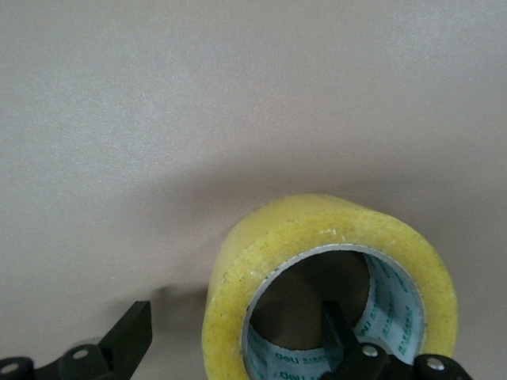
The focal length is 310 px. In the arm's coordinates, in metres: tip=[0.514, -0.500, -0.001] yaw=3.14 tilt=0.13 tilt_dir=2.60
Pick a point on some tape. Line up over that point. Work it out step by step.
Tape: at (409, 314)
Going straight down, the gripper lands at: (236, 309)
Gap right in the image ≈ 0.076 m
Gap up in the image ≈ 0.011 m
Image right, in the arm's axes = (cos(yaw), sin(yaw)) = (cos(3.14), sin(3.14)) = (-1.000, 0.002)
Image up, in the arm's axes = (-sin(yaw), cos(yaw)) = (-0.002, -1.000)
Move = gap right × image right + gap up × image up = 0.076 × (-1.000, 0.002) + 0.011 × (-0.002, -1.000) = (-0.076, -0.011) m
Goal = tip + move = (0.514, -0.500) + (-0.076, -0.011) = (0.438, -0.511) m
Distance to move = √((-0.076)² + (-0.011)²) = 0.077 m
Lined up before moving (within 0.02 m)? 0.077 ≥ 0.02, so no
